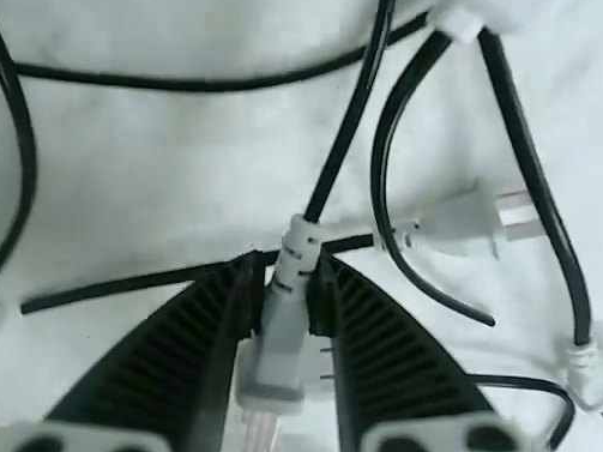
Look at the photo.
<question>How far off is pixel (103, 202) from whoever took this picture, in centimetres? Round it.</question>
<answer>Roughly 17 cm.</answer>
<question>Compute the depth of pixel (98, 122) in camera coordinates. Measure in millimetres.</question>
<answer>Roughly 153 mm.</answer>
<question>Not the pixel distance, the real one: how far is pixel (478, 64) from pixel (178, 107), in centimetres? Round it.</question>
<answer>It comes to 8 cm.</answer>
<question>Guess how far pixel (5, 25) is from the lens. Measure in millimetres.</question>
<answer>It's about 139 mm away.</answer>
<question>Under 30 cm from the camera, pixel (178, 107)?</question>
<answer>Yes</answer>
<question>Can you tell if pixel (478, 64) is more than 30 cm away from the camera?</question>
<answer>No</answer>
